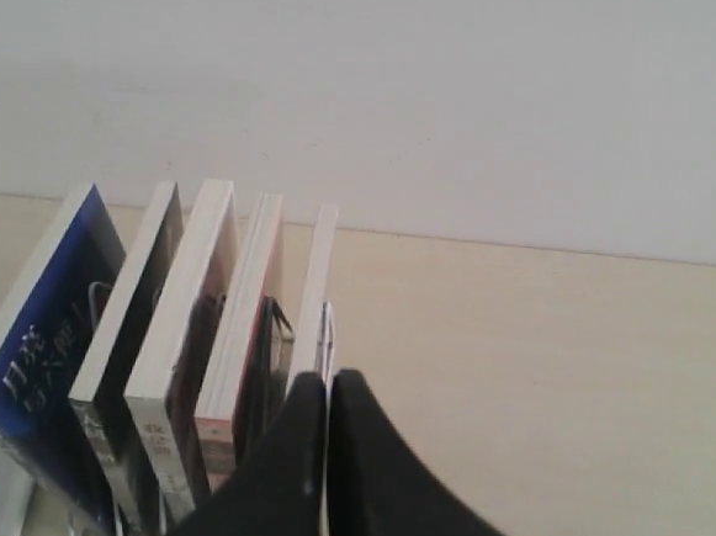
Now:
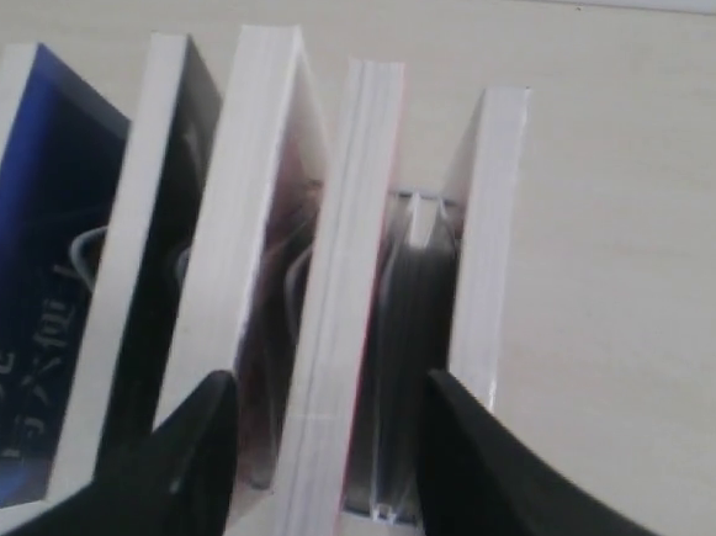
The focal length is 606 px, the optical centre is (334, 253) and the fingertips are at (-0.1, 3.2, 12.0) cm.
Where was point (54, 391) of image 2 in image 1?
[55, 379]
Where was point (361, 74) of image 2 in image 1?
[261, 201]
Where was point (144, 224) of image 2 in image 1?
[140, 269]
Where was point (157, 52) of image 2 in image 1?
[158, 190]
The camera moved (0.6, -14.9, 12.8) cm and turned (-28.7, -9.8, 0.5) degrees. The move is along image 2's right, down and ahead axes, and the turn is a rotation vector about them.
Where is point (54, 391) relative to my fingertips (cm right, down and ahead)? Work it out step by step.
Same point in image 1: (55, 379)
Lens distortion: small
Without the rotation = (55, 379) rotated by (28.7, 9.8, -0.5) degrees = (169, 71)
Disparity in y = 71 - 391 = -320 px
Pixels from centre = 71 - 253 = -182 px
Depth = (focal length * move down - pixels from centre * move ahead) / disparity = (606 * (-14.9) - (-182) * 12.8) / (-320) = (-9029.4 - (-2329.6)) / (-320) = -6699.8 / (-320) = 20.9 cm
Right of the camera ~ -9.5 cm
Down from the camera ~ 4.7 cm
From the fingertips = (right, down, depth) - fingertips = (-9.5, 4.7, 20.9) - (-0.1, 3.2, 12.0) = (-9.4, 1.5, 8.9) cm
Between the fingers? no
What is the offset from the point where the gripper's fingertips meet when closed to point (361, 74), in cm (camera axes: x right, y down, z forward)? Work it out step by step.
Same point in image 1: (261, 201)
Lens distortion: small
Without the rotation = (261, 201) rotated by (28.7, 9.8, -0.5) degrees = (361, -148)
Disparity in y = -148 - 74 = -222 px
Pixels from centre = -148 - 253 = -401 px
Depth = (focal length * move down - pixels from centre * move ahead) / disparity = (606 * (-14.9) - (-401) * 12.8) / (-222) = (-9029.4 - (-5132.8)) / (-222) = -3896.6 / (-222) = 17.6 cm
Right of the camera = (x - centre x) * depth / focal length = (361 - 334) * 17.6 / 606 = 0.8 cm
Down from the camera = (y - centre y) * depth / focal length = (74 - 253) * 17.6 / 606 = -5.2 cm
From the fingertips = (right, down, depth) - fingertips = (0.8, -5.2, 17.6) - (-0.1, 3.2, 12.0) = (0.9, -8.4, 5.6) cm
Between the fingers? no
